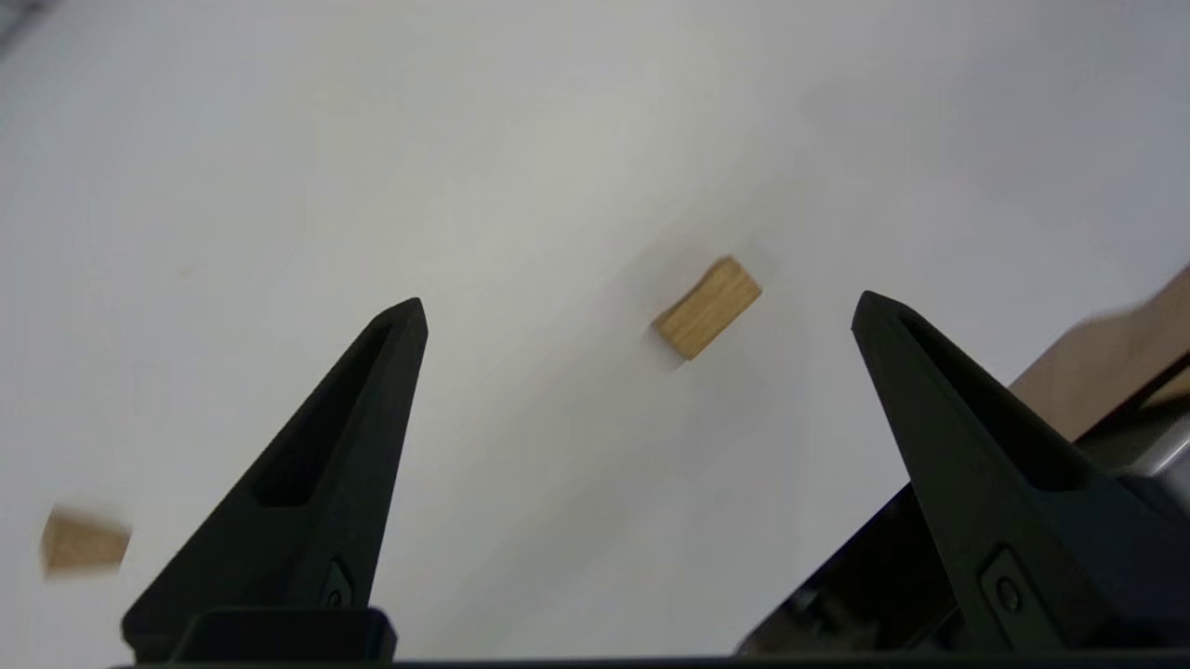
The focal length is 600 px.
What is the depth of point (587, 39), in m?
0.351
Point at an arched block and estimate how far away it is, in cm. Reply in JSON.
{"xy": [706, 308], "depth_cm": 34.0}
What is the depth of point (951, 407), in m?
0.091
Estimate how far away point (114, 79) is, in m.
0.336
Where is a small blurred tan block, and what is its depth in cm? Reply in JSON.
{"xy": [85, 541], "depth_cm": 35.6}
